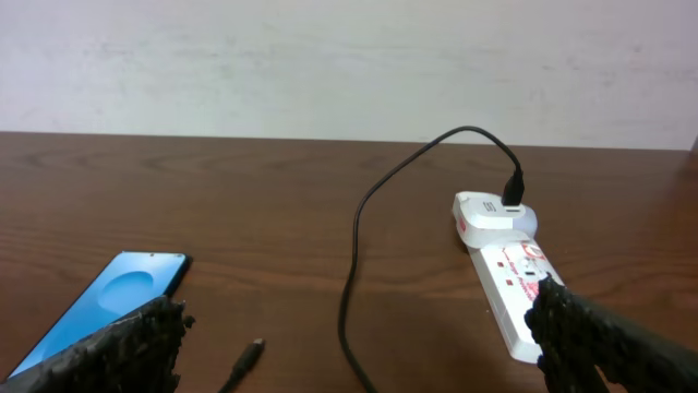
end effector to the phone seen at (142, 276) axial (centimeters) = 18.6
tool tip to the power strip seen at (497, 227) along axis (centimeters) = 21.4
the power strip seen at (497, 227) sideways correction (centimeters; count right as positive) = 13.9
L/R offset to the phone seen at (142, 276) (centimeters; use signs: + is right) = -18.6
